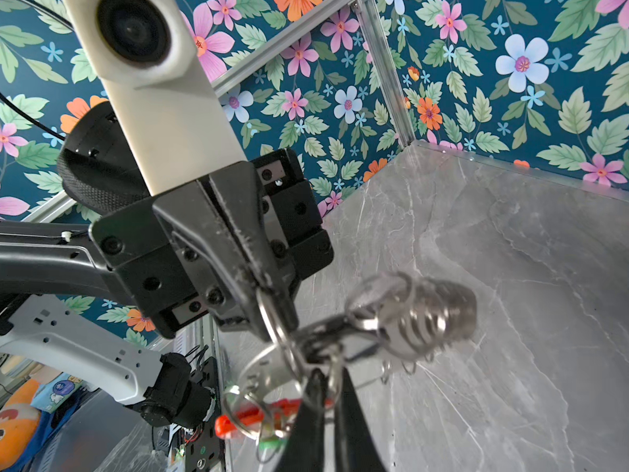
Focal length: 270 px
Prompt: Depth of pixel x=51, y=108 minus depth of pixel x=152, y=301, in cm? Answer in JSON.
Response: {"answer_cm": 38.4}

Prompt: Of the two, pixel x=602, y=137 and pixel x=179, y=157, which is closest to the camera? Answer in JSON.
Response: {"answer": "pixel x=179, y=157"}

Prompt: Pixel x=69, y=397: how much farther than pixel x=39, y=322, in cm? Answer in JSON.
Response: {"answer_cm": 41.4}

Prompt: Give the depth of pixel x=614, y=361 relative to the camera. [cm] Answer in JSON.
Response: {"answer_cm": 28.0}

Prompt: What is the distance between pixel x=39, y=322 and pixel x=51, y=108, measured point to point, in cm? Answer in JSON.
Response: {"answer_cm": 40.1}

